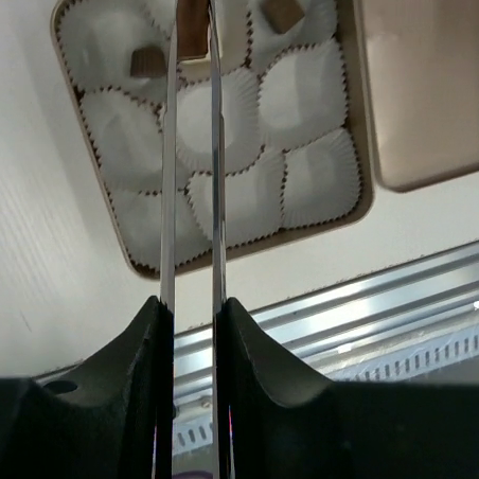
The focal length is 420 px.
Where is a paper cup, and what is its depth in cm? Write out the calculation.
Position in the image: (303, 100)
Edge pixels: (297, 50), (306, 143)
Size in pixels = √((306 - 297)² + (143 - 50)²) = 93 px
Physical size ≈ 6.4 cm
Depth = focal length × physical size / size in pixels = 420 × 6.4 / 93 = 28.9 cm
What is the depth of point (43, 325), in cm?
35.1
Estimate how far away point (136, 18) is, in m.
0.27
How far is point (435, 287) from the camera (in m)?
0.40
